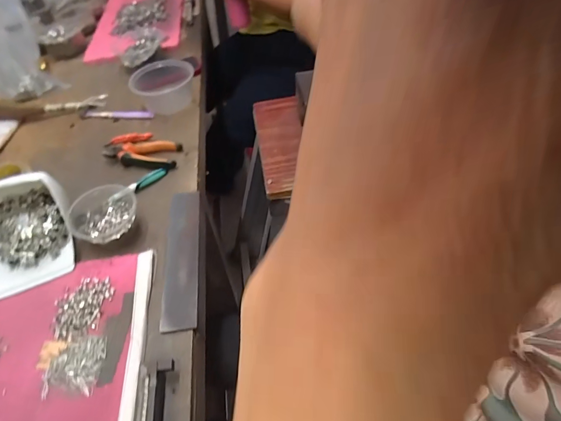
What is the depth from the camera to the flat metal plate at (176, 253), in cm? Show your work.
Edges: (183, 192), (177, 332)
Actual size parallel to the image plane ≈ 21.0 cm
Size in the image = sqrt((183 - 177)^2 + (332 - 192)^2) = 140 px
Focal length ≈ 340 px
Depth = focal length * actual size / size in the image = 340 * 21.0 / 140 = 51.0 cm
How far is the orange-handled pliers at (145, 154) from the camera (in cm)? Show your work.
Edges: (103, 150), (181, 152)
Actual size parallel to the image plane ≈ 15.0 cm
Size in the image = sqrt((181 - 103)^2 + (152 - 150)^2) = 78 px
Depth = focal length * actual size / size in the image = 340 * 15.0 / 78 = 65.4 cm
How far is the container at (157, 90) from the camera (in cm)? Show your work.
Edges: (128, 86), (192, 86)
Actual size parallel to the image plane ≈ 13.9 cm
Size in the image = 192 - 128 = 64 px
Depth = focal length * actual size / size in the image = 340 * 13.9 / 64 = 73.8 cm
